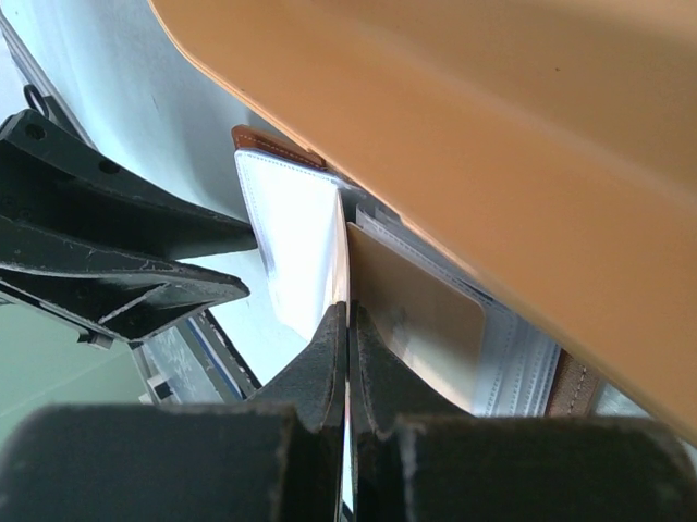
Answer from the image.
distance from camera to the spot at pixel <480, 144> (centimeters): 8
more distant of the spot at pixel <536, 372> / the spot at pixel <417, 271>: spot at pixel <417, 271>
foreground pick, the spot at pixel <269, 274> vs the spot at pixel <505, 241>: spot at pixel <505, 241>
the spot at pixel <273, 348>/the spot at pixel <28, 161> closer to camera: spot at pixel <28, 161>
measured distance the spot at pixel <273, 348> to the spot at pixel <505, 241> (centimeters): 25
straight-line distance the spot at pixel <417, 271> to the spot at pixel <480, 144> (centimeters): 5
